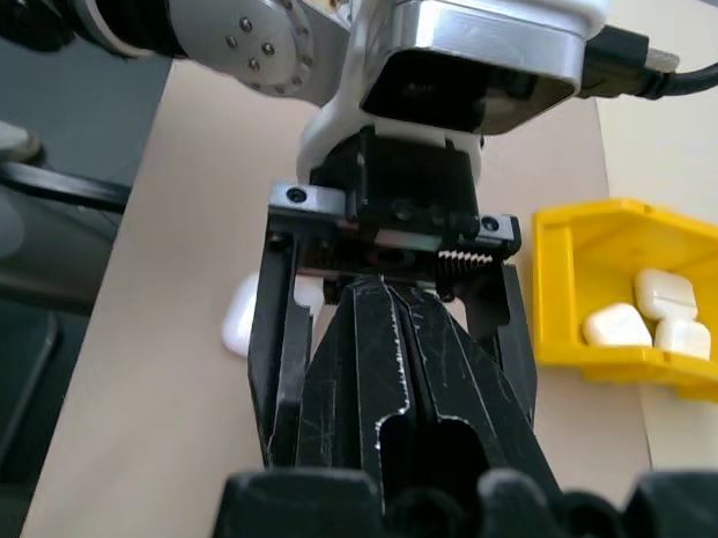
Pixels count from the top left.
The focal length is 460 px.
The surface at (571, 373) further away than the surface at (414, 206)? yes
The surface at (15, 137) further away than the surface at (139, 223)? yes
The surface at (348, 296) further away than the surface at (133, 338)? no
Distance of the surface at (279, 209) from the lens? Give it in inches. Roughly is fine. 5
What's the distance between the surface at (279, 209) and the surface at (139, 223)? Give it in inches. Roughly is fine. 8
